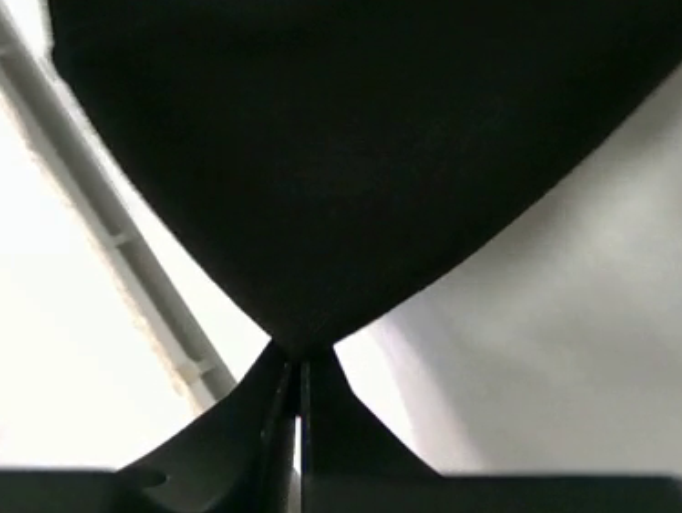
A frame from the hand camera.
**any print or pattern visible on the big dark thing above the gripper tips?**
No, it looks plain black with no visible print or pattern.

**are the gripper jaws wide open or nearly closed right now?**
They're nearly closed, with only a thin gap between them.

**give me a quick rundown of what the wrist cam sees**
A large black item fills the upper part of the view, tapering down to the dark gripper tips at the bottom. Behind it are a bright, washed-out area and a grey strip on the left, and a pale, softly shaded surface on the right.

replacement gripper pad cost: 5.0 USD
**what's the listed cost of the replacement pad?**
5.0 USD

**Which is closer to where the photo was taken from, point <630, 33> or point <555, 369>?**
point <630, 33>

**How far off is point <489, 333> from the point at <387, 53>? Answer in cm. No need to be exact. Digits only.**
6

